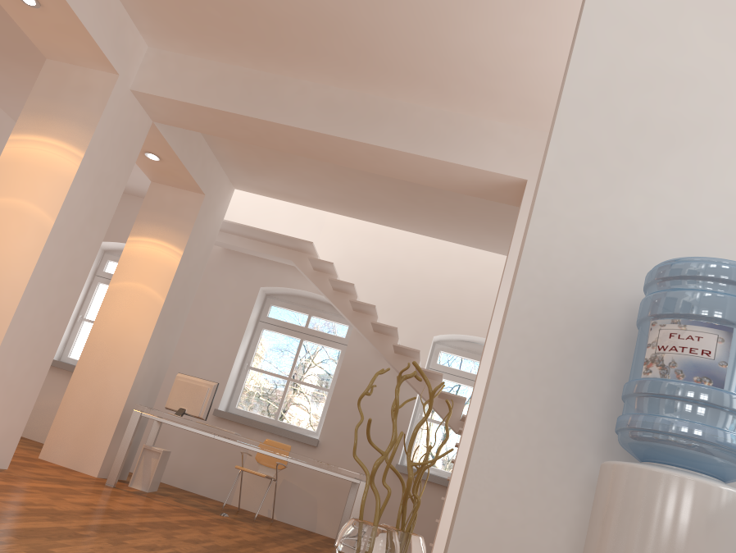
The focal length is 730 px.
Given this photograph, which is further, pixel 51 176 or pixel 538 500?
pixel 51 176

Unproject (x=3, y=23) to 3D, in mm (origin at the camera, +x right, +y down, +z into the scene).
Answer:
(-3098, -2150, 6146)

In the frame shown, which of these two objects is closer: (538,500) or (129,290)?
(538,500)

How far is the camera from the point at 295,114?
18.1 feet

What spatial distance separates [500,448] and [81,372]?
586 cm

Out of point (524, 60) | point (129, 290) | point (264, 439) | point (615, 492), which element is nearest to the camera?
point (615, 492)

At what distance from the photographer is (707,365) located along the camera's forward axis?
1889 millimetres

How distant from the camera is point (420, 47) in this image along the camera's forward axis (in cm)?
476

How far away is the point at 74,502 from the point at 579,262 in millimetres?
3826

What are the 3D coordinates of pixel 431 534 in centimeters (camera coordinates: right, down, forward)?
(72, 292, 823)

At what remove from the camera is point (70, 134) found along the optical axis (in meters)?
5.38

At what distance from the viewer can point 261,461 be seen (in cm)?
817

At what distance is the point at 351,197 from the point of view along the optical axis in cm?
759

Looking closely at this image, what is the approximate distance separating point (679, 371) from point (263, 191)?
6.70 m

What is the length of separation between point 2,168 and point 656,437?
16.5 feet

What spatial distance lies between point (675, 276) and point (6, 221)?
4714mm

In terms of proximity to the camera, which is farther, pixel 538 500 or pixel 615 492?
pixel 538 500

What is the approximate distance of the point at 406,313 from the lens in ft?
29.6

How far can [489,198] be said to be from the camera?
5.68 metres

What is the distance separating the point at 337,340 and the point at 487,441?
710 cm

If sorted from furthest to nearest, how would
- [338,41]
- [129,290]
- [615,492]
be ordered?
1. [129,290]
2. [338,41]
3. [615,492]

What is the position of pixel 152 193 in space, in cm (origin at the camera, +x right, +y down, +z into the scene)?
(-229, -88, 768)

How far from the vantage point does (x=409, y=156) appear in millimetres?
5384
